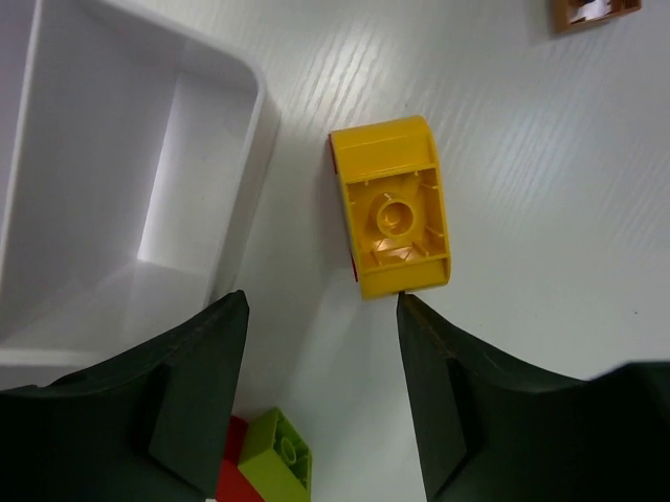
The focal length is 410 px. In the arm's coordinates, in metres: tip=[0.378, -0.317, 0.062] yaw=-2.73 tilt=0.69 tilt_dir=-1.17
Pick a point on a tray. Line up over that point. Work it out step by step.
Tray: at (200, 168)
Where the gripper would land: (323, 270)
Offset right in the picture ≈ -0.054 m
Offset up in the picture ≈ 0.049 m
Picture right, in the arm's axes = (cos(yaw), sin(yaw)) = (cos(-2.73), sin(-2.73)) = (-0.916, -0.400)
Picture up, in the arm's axes = (-sin(yaw), cos(yaw)) = (0.400, -0.916)
Move = offset right × picture right + offset up × picture up = -0.054 × (-0.916, -0.400) + 0.049 × (0.400, -0.916) = (0.069, -0.023) m
New position = tip + move = (0.378, -0.317) + (0.069, -0.023) = (0.447, -0.340) m
Length of the move = √(0.069² + (-0.023)²) = 0.073 m
Lined up before moving (within 0.02 m)? 0.073 ≥ 0.02, so no
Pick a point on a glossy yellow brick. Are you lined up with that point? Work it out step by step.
Glossy yellow brick: at (393, 209)
Where the gripper would land: (323, 270)
Offset right in the picture ≈ 0.026 m
Offset up in the picture ≈ 0.034 m
Picture right, in the arm's axes = (cos(yaw), sin(yaw)) = (cos(-2.73), sin(-2.73)) = (-0.916, -0.400)
Picture up, in the arm's axes = (-sin(yaw), cos(yaw)) = (0.400, -0.916)
Move = offset right × picture right + offset up × picture up = 0.026 × (-0.916, -0.400) + 0.034 × (0.400, -0.916) = (-0.010, -0.042) m
New position = tip + move = (0.378, -0.317) + (-0.010, -0.042) = (0.368, -0.359) m
Length of the move = √((-0.010)² + (-0.042)²) = 0.043 m
Lined up (within 0.02 m)? 0.043 ≥ 0.02, so no
